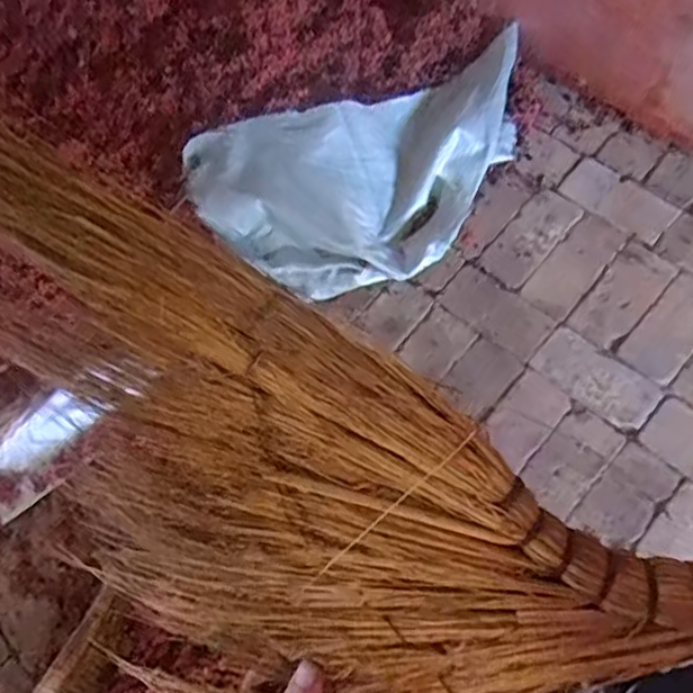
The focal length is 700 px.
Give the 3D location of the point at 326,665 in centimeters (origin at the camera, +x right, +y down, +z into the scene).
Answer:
(-1.1, 18.1, 39.8)

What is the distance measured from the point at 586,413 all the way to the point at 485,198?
0.500 m

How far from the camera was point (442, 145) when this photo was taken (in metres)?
1.476

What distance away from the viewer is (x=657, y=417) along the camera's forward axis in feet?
4.197

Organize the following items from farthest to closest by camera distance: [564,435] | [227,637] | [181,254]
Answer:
1. [564,435]
2. [227,637]
3. [181,254]

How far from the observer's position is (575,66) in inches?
59.41

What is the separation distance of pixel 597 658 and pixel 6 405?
1.381 metres

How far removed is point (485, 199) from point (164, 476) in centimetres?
122.7

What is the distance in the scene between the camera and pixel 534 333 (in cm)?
138.4

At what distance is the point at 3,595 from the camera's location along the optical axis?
1363 millimetres

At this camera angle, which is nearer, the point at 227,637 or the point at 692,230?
the point at 227,637

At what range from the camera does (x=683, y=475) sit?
1.237m

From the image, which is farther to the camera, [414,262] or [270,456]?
[414,262]

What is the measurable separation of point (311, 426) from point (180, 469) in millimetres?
80

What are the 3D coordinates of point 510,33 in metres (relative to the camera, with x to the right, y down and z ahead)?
(0.349, -0.668, 1.496)

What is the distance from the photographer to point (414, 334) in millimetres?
1427

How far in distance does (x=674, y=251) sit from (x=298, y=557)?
4.135ft

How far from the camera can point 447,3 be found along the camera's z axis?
1.609m

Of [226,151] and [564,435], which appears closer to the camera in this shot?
[564,435]

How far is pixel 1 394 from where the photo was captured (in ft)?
4.840

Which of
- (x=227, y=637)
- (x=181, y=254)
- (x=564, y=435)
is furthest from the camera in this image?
(x=564, y=435)

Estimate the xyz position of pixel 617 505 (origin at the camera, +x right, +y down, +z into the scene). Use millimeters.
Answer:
(479, 282, 1241)

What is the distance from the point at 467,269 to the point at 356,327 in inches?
10.32
